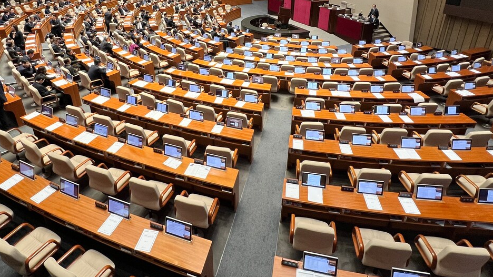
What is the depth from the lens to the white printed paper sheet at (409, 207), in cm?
465.6
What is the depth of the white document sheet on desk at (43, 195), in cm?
484.0
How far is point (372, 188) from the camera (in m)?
4.871
